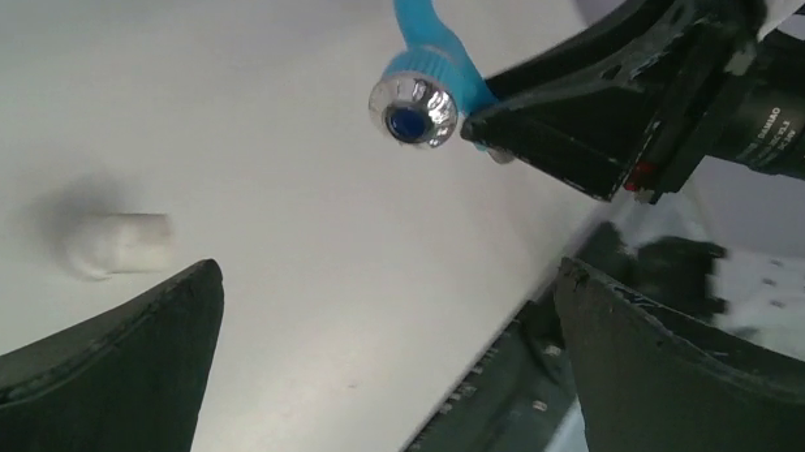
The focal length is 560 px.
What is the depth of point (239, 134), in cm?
40.7
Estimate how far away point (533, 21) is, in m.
0.640
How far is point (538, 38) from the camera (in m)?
0.640
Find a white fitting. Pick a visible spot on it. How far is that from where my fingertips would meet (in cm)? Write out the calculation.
Where the fingertips would meet: pixel (389, 269), depth ≈ 14.9 cm
White fitting: pixel (121, 242), depth ≈ 29.9 cm
Forward = object depth - fingertip depth = 29.9 - 14.9 = 15.0 cm
Right of the fingertips ≈ -14.5 cm
Down from the fingertips ≈ 0.4 cm
Straight-line distance = √(forward² + right² + down²) = √(15.0² + (-14.5)² + 0.4²) = 20.9 cm
